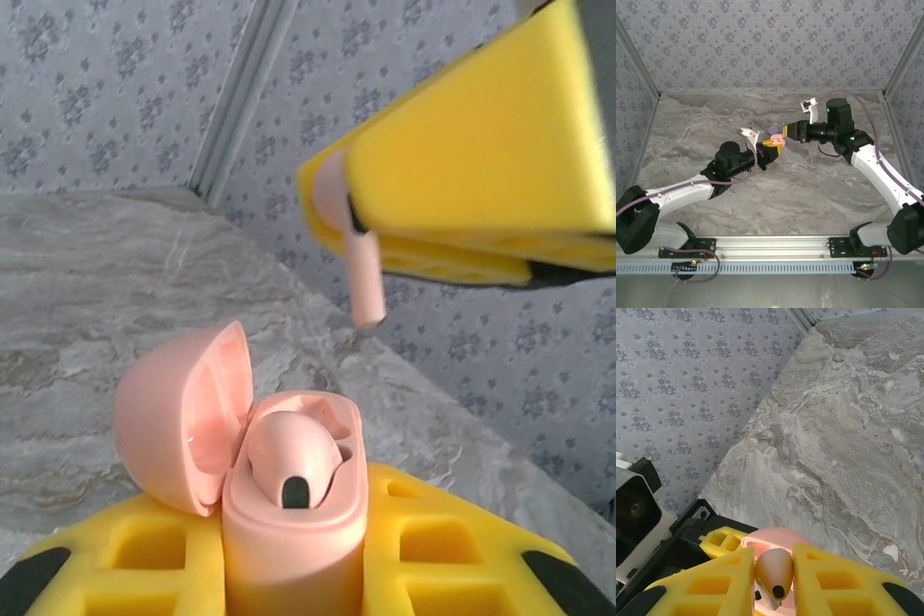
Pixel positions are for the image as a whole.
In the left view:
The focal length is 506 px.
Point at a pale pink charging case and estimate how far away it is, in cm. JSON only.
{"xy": [293, 513], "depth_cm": 6.3}
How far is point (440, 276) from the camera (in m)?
0.128
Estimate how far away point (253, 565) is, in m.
0.063
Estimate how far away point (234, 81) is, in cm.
74.7
